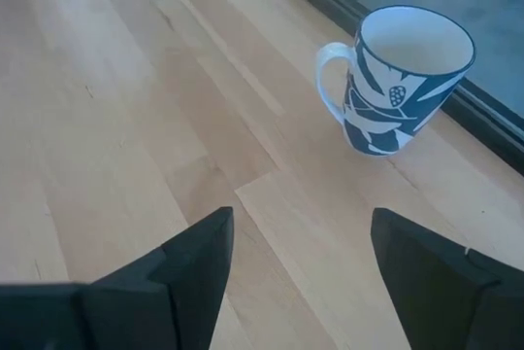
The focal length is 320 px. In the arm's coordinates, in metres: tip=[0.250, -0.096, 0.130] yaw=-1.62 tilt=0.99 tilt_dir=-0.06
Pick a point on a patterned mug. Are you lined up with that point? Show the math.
Patterned mug: pixel (401, 83)
Where the gripper would land if it went straight down: (285, 317)
Error right in the image ≈ 0.079 m
Error up in the image ≈ 0.133 m
Image right, in the arm's axes = (cos(yaw), sin(yaw)) = (cos(-1.62), sin(-1.62)) = (-0.049, -0.999)
Image up, in the arm's axes = (-sin(yaw), cos(yaw)) = (0.999, -0.049)
Move = error right × image right + error up × image up = 0.079 × (-0.049, -0.999) + 0.133 × (0.999, -0.049) = (0.129, -0.085) m
New position = tip + move = (0.250, -0.096) + (0.129, -0.085) = (0.379, -0.181) m
Length of the move = √(0.129² + (-0.085)²) = 0.154 m
Lined up (within 0.02 m)? 0.154 ≥ 0.02, so no
